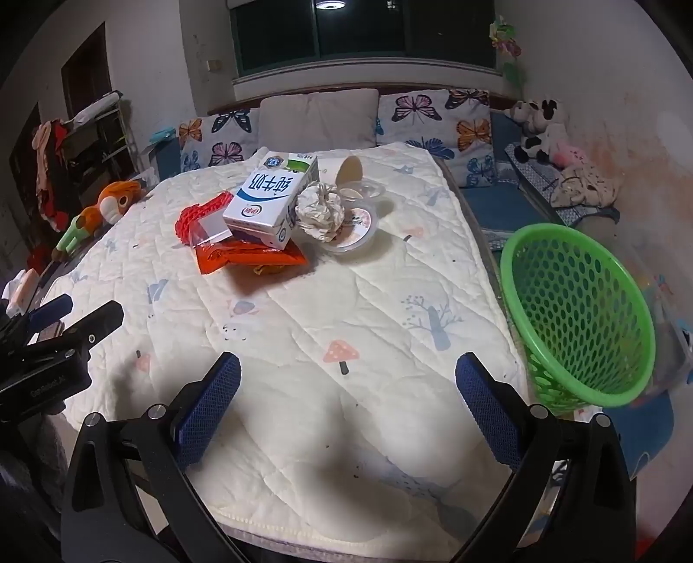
viewer distance to the spot at pixel [484, 347]:
7.8 inches
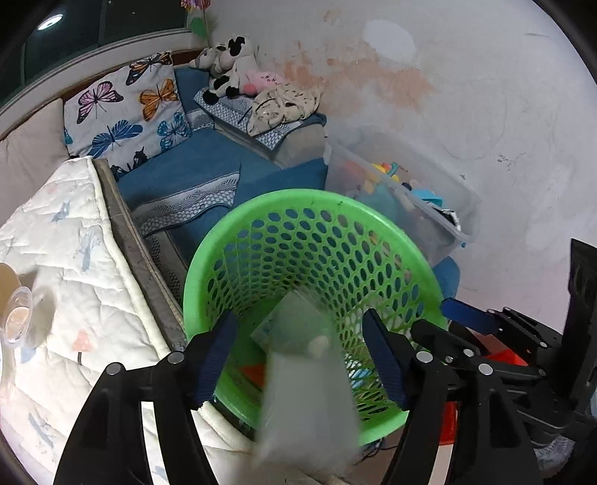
viewer distance to the spot at pixel [133, 304]:
6.3 inches
